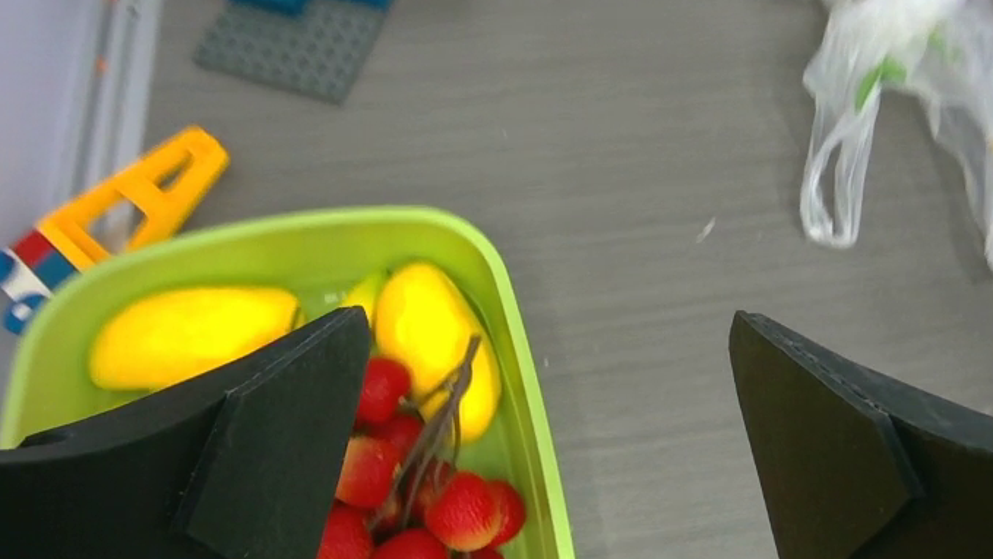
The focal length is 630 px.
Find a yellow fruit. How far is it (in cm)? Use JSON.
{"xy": [427, 322], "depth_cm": 38.9}
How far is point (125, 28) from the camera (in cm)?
54.3
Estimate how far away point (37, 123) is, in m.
0.493
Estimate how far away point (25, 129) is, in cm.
47.9
